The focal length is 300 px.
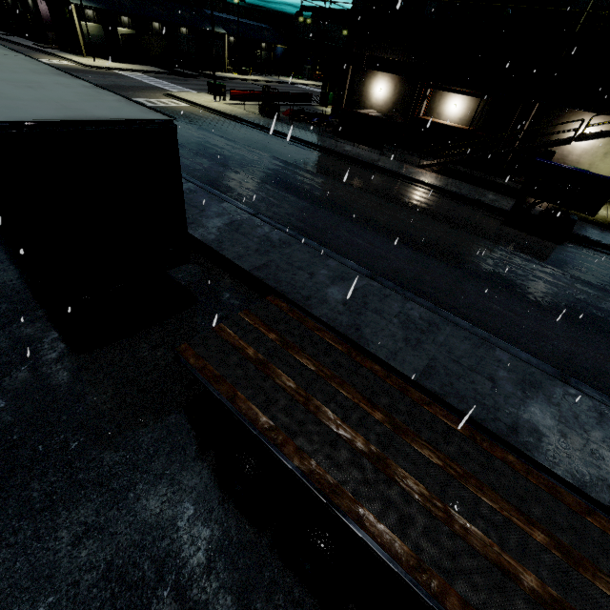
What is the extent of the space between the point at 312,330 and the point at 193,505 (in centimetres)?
312

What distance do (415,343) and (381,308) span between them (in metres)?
1.29

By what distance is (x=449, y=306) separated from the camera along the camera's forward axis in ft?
29.1

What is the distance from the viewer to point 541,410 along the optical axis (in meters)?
6.07

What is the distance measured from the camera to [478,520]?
10.9ft

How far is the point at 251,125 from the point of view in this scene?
24.0 metres

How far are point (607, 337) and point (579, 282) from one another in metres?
3.36

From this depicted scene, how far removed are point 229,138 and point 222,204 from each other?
1144 cm

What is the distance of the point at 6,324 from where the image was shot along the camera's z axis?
20.9ft

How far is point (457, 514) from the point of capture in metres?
3.32

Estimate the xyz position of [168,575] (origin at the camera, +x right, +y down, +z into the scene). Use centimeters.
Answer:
(-171, 338, 381)

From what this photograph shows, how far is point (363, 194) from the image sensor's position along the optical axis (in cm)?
1531

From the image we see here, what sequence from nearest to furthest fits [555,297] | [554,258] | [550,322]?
[550,322] → [555,297] → [554,258]

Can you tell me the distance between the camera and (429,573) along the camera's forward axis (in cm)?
289

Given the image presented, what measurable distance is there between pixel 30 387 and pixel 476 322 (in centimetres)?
1011

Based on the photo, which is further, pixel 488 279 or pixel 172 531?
pixel 488 279

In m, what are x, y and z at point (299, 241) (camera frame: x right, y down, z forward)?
(-0.17, -2.08, 10.02)

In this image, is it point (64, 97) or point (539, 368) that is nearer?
point (64, 97)

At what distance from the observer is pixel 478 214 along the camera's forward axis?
15.5 m

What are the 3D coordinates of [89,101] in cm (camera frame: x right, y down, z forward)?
(-381, -359, 538)

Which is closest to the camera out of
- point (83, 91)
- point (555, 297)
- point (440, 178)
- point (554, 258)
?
point (83, 91)

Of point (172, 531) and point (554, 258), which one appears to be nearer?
point (172, 531)

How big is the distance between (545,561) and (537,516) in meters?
0.44
